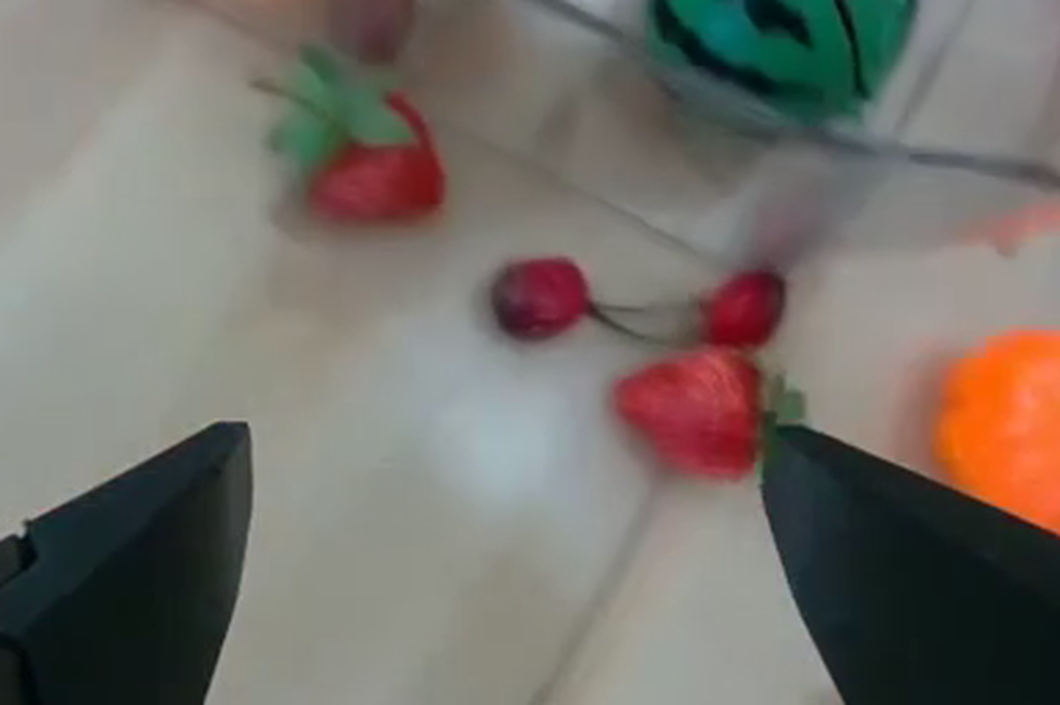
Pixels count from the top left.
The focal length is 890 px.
depth at the small red berry at column 538, row 287:
21.6 centimetres
depth at the strawberry at column 695, row 403:
20.5 centimetres
depth at the striped green melon at column 783, row 9:
18.7 centimetres
width of the small red berry at column 538, row 287:
2.4 centimetres
